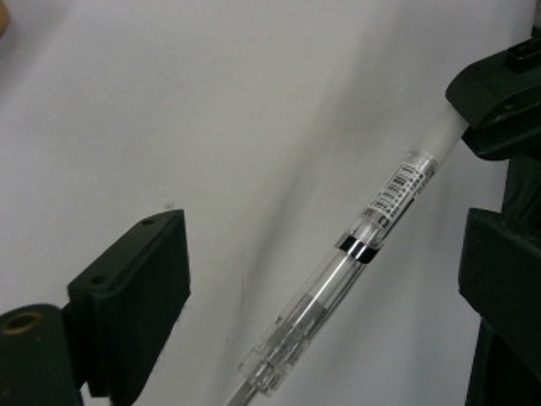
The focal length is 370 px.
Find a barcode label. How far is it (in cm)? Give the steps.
Position in the image: (408, 180)
Edge pixels: (382, 213), (417, 169)
Size in the image = √((417 − 382)² + (213 − 169)²) = 56 px
Actual size ≈ 1.8 cm
Distance = focal length × actual size / size in the image = 370 × 1.8 / 56 = 11.9 cm
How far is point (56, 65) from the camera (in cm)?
18.9
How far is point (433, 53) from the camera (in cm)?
22.6
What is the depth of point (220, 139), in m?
0.189
